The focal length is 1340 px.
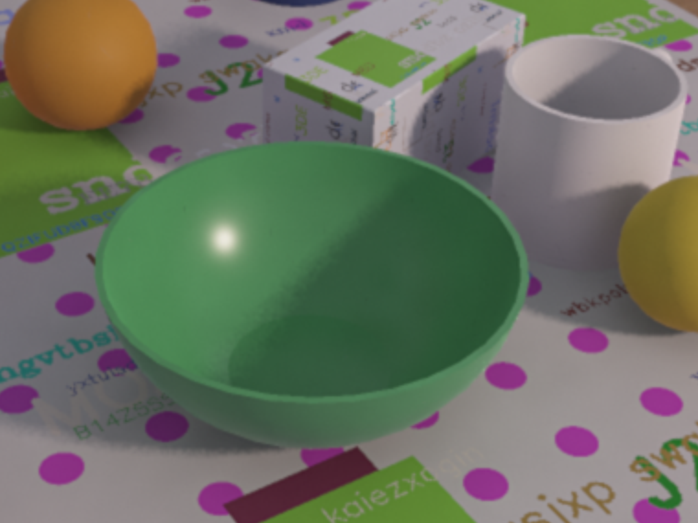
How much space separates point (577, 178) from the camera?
0.59m

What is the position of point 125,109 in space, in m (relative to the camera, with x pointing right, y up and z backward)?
(-0.113, 0.078, -0.681)

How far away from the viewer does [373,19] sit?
658mm

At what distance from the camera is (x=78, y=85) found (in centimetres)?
65.7

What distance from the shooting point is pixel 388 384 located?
1.787 feet

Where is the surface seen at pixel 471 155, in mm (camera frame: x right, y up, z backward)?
(61, 54, -680)

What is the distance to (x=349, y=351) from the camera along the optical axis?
0.56 meters

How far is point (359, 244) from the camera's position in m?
0.59

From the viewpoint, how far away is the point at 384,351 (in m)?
0.56

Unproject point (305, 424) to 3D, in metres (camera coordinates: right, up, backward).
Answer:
(-0.015, -0.056, -0.462)

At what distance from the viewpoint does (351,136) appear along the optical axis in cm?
60.4

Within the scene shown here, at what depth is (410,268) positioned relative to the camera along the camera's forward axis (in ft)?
1.90
